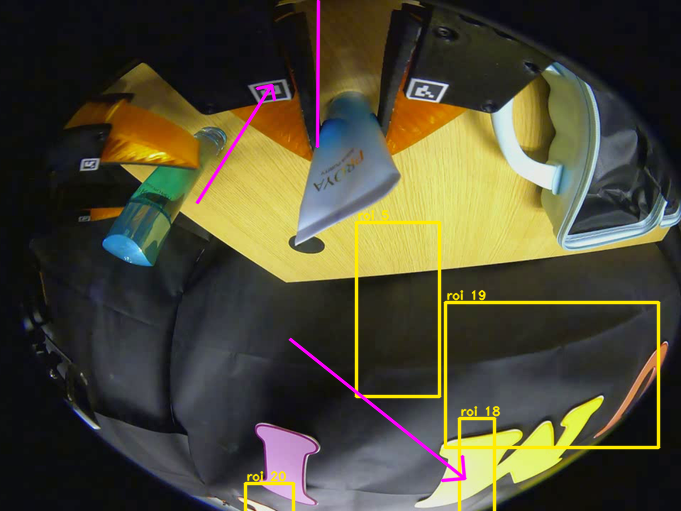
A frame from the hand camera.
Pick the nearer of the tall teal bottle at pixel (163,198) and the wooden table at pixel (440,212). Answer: the tall teal bottle
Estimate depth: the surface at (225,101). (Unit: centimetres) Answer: ~5.9 centimeters
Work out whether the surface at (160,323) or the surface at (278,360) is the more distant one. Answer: the surface at (160,323)
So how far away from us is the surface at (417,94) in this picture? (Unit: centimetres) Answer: ~6.0 centimeters
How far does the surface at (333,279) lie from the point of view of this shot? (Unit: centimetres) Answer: ~42.1 centimeters
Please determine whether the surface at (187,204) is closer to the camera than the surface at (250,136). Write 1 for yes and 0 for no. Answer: 0
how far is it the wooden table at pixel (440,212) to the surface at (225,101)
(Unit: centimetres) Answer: ~22.5 centimeters
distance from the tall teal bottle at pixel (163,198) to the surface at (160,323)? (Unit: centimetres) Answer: ~53.6 centimeters
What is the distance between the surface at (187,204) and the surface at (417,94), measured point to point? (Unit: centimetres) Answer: ~29.1 centimeters
